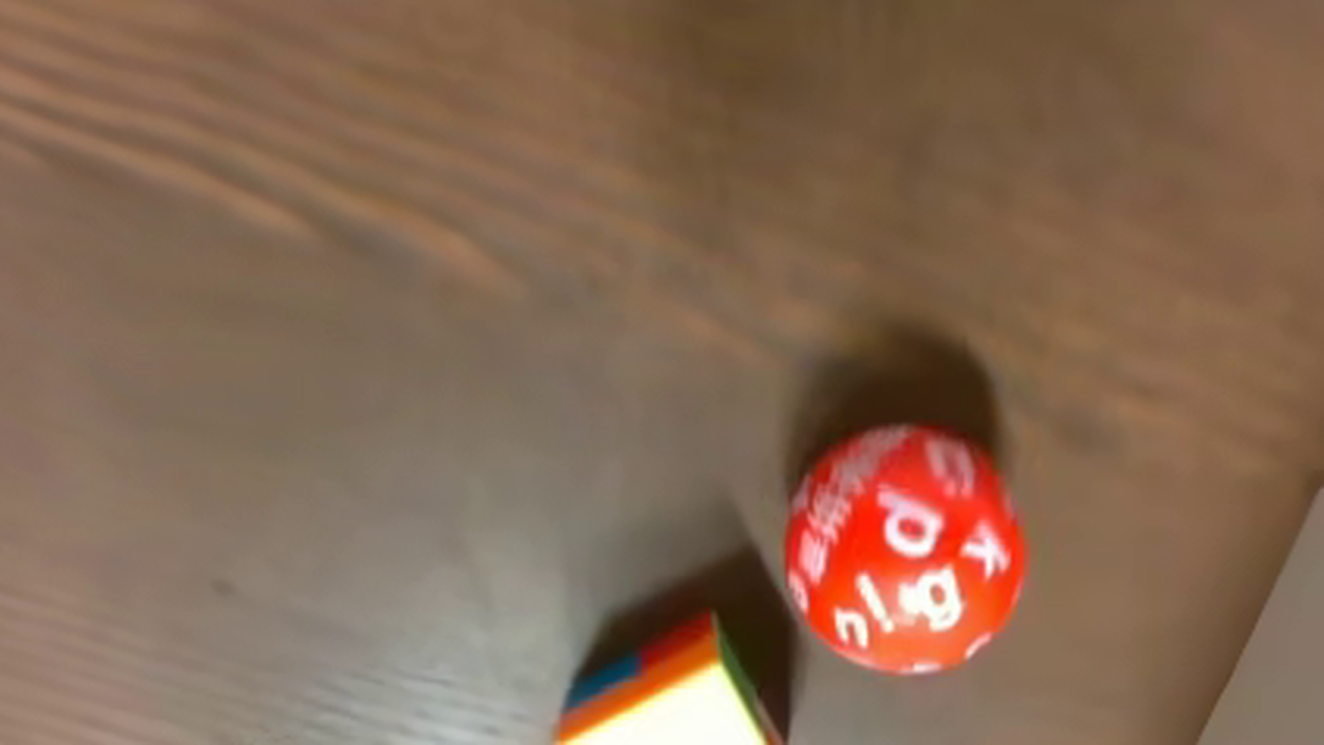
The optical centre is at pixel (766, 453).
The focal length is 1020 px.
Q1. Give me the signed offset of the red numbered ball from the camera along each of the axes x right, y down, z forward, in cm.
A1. [3.2, 2.2, 24.4]

